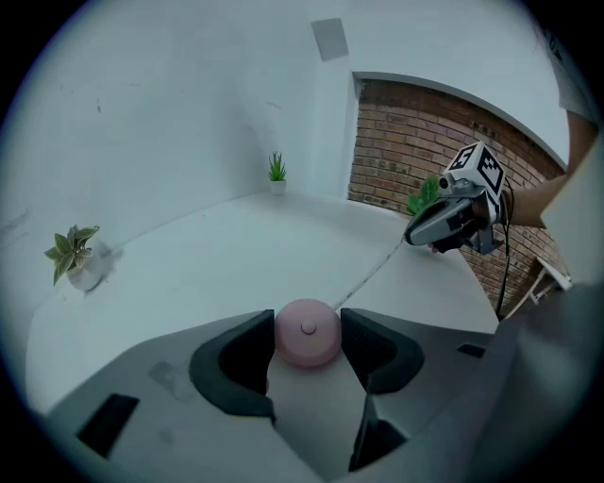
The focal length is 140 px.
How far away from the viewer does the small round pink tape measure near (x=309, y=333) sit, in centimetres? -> Around 8.2 cm.
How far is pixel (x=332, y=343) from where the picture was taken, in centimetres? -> It's 8.1 cm away.
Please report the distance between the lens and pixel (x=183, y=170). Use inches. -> Somewhere near 9.2 in.
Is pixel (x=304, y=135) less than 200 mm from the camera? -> No
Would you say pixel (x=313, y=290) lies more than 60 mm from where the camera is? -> Yes
